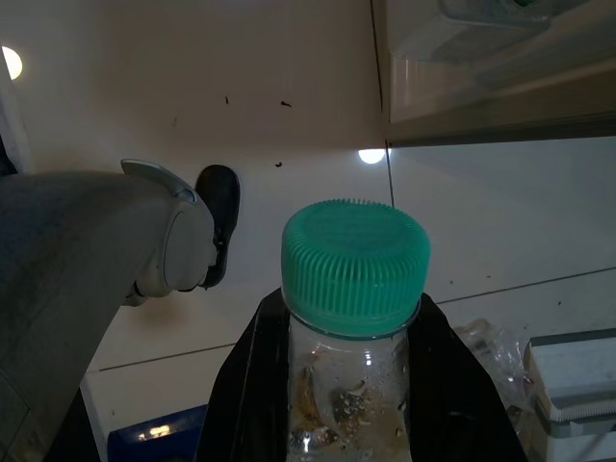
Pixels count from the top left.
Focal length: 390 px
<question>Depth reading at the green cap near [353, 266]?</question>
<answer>7 centimetres</answer>
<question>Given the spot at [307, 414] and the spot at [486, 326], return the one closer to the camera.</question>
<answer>The spot at [307, 414]</answer>
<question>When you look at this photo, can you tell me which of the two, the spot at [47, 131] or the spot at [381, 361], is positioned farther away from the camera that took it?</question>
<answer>The spot at [47, 131]</answer>
